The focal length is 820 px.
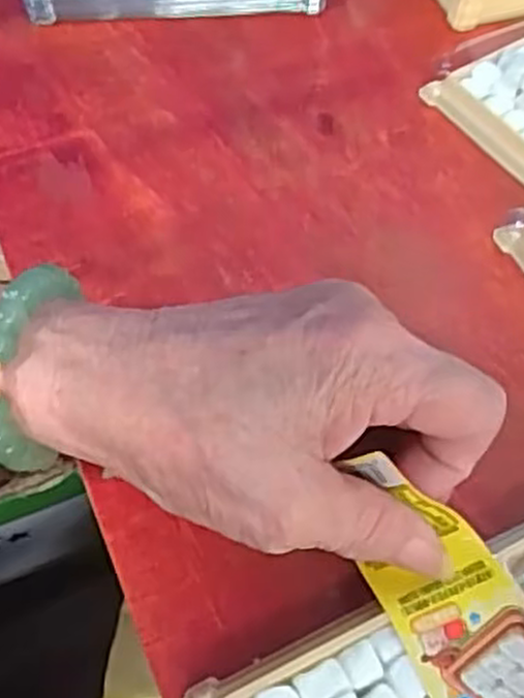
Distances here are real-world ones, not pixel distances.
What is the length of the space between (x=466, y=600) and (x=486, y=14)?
11.14 inches

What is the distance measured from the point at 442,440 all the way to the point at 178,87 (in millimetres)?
210

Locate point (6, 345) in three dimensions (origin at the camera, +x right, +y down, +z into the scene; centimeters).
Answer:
(-6.4, -0.1, 20.5)

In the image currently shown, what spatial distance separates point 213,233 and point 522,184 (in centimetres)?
13.0

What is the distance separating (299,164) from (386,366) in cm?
15.7

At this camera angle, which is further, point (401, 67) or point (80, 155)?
point (401, 67)

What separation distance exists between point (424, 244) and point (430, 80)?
3.55 inches

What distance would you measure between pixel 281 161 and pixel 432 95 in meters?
0.079

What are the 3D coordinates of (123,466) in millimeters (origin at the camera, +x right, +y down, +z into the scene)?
(-35, 30, 210)

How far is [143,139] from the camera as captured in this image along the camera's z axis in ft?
1.112

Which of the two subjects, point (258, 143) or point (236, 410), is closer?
point (236, 410)

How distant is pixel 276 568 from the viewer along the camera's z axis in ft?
0.826

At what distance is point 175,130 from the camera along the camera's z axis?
1.126ft

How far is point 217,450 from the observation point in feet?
0.657

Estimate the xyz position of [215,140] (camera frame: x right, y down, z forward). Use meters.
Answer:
(-0.020, -0.089, 0.344)

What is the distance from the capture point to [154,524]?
0.256m

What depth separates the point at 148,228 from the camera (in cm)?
31.5

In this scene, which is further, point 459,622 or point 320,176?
point 320,176

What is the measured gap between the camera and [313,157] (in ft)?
1.122

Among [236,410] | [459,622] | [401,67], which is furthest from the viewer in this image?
[401,67]

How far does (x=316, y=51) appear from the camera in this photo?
374 millimetres

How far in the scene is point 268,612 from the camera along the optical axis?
0.244m

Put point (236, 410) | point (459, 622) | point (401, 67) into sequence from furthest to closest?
1. point (401, 67)
2. point (459, 622)
3. point (236, 410)
